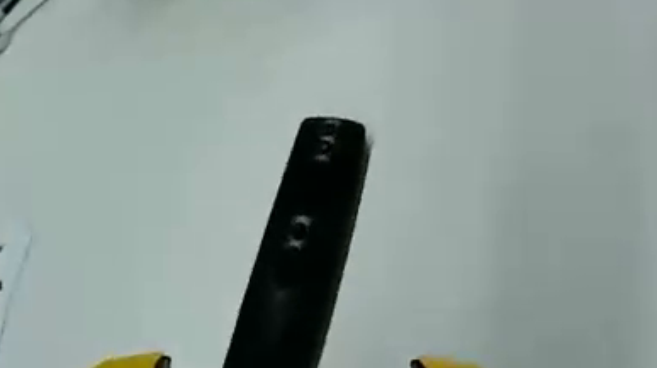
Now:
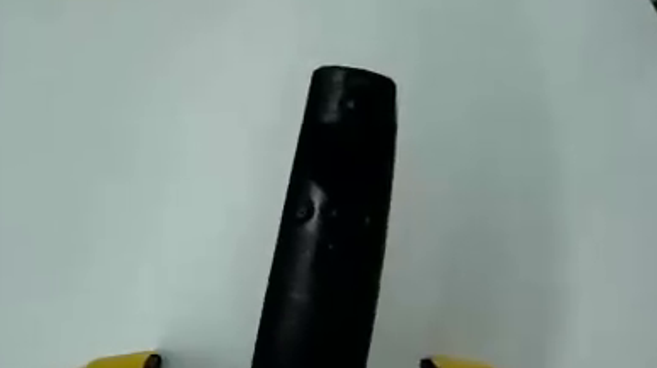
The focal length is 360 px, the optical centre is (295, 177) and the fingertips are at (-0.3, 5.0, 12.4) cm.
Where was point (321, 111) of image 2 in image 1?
[314, 151]
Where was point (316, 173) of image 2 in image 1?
[306, 203]
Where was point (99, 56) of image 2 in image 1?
[153, 101]
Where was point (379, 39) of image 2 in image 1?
[378, 81]
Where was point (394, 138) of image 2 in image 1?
[364, 170]
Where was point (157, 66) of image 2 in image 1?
[197, 111]
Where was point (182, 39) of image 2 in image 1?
[217, 89]
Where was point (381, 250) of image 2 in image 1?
[340, 264]
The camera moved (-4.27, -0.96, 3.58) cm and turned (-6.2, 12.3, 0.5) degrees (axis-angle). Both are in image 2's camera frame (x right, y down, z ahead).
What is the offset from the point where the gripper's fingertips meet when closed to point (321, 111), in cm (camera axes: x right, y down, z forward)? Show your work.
Same point in image 1: (314, 151)
Lens distortion: small
Without the rotation = (314, 151) rotated by (6.2, -12.3, -0.5) degrees = (235, 111)
Shift in x = 235 − 321 = -86 px
Pixels from centre = 235 − 295 = -60 px
Depth = (focal length × move right − pixels from centre × move ahead) / shift = (360 × (-4.27) − (-60) × 3.58) / (-86) = (-1537.2 − (-214.8)) / (-86) = -1322.4 / (-86) = 15.4 cm
Right of the camera = (x − centre x) × depth / focal length = (321 − 295) × 15.4 / 360 = 1.1 cm
Down from the camera = (y − centre y) × depth / focal length = (111 − 177) × 15.4 / 360 = -2.8 cm
From the fingertips = (right, down, depth) − fingertips = (1.1, -2.8, 15.4) − (-0.3, 5.0, 12.4) = (1.4, -7.8, 3.0) cm
Between the fingers? no
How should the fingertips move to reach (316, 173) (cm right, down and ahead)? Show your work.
Same point in image 1: (306, 203)
Lens distortion: small
Without the rotation = (306, 203) rotated by (6.2, -12.3, -0.5) degrees = (228, 164)
Shift in x = 228 − 316 = -88 px
Pixels from centre = 228 − 295 = -67 px
Depth = (focal length × move right − pixels from centre × move ahead) / shift = (360 × (-4.27) − (-67) × 3.58) / (-88) = (-1537.2 − (-239.86)) / (-88) = -1297.34 / (-88) = 14.7 cm
Right of the camera = (x − centre x) × depth / focal length = (316 − 295) × 14.7 / 360 = 0.9 cm
Down from the camera = (y − centre y) × depth / focal length = (173 − 177) × 14.7 / 360 = -0.2 cm
From the fingertips = (right, down, depth) − fingertips = (0.9, -0.2, 14.7) − (-0.3, 5.0, 12.4) = (1.2, -5.2, 2.3) cm
Between the fingers? no
